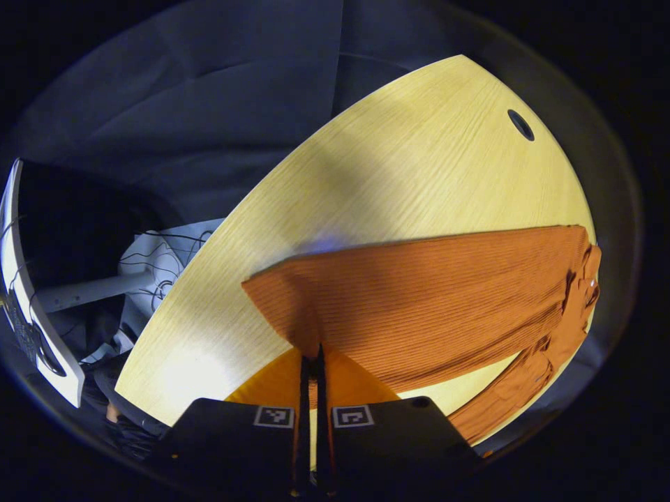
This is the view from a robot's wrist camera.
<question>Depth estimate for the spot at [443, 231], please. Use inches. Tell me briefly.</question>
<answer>The spot at [443, 231] lies at roughly 5.8in from the camera.</answer>
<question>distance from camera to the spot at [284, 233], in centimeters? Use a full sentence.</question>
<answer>The distance from the camera to the spot at [284, 233] is 13.1cm.</answer>
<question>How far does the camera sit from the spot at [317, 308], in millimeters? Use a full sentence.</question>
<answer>From where the picture was taken, the spot at [317, 308] is about 134mm away.</answer>
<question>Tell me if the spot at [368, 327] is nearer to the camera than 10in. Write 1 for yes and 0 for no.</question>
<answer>1</answer>
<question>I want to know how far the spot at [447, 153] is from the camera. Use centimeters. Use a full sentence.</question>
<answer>From where the picture was taken, the spot at [447, 153] is about 14.4cm away.</answer>
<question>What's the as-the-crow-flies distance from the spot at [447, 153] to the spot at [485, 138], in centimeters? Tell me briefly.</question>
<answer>The spot at [447, 153] and the spot at [485, 138] are 6.6cm apart.</answer>
